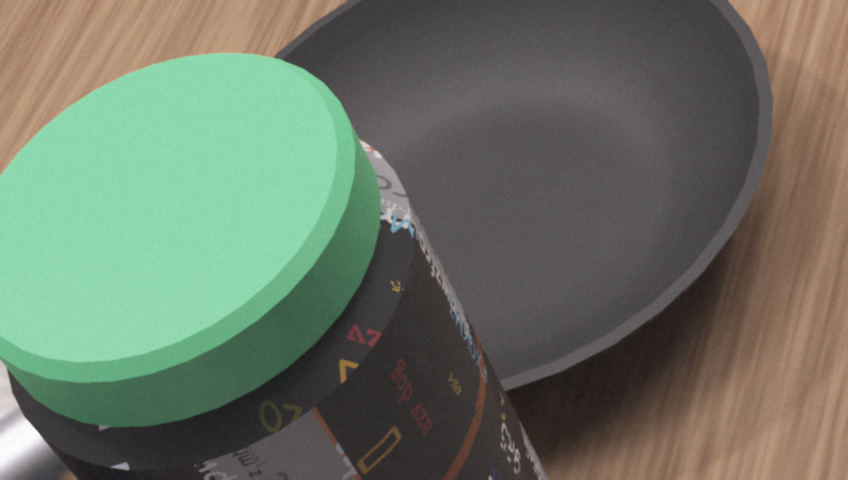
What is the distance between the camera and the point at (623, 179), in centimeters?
About 42.3 cm.
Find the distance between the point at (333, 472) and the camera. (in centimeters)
About 26.3 cm.
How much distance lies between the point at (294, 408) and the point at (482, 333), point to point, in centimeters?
About 15.8 cm.
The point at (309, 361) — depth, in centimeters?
About 25.4 cm.
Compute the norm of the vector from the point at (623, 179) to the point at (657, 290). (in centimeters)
About 4.4 cm.
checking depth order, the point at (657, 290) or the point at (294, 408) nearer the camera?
The point at (294, 408).
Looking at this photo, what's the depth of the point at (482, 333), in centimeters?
About 40.7 cm.
